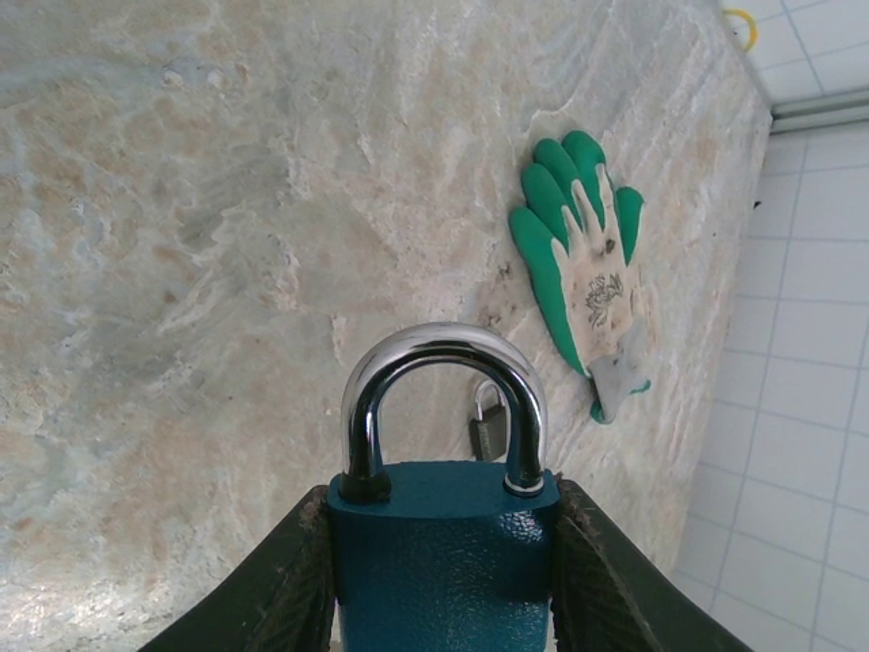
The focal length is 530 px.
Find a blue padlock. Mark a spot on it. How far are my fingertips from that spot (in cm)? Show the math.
Where the fingertips would meet: at (440, 512), depth ≈ 9.6 cm
Blue padlock: at (441, 544), depth ≈ 8.2 cm
Forward = object depth - fingertip depth = 8.2 - 9.6 = -1.4 cm
Right of the fingertips ≈ 0.0 cm
Down from the fingertips ≈ 0.0 cm
Straight-line distance = √(forward² + right² + down²) = √((-1.4)² + 0.0² + 0.0²) = 1.4 cm
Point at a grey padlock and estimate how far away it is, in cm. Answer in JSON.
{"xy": [490, 435], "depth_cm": 33.0}
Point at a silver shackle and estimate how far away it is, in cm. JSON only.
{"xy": [436, 342], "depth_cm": 8.0}
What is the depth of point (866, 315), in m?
0.575
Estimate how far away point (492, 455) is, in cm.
33.2
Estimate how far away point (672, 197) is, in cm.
47.5
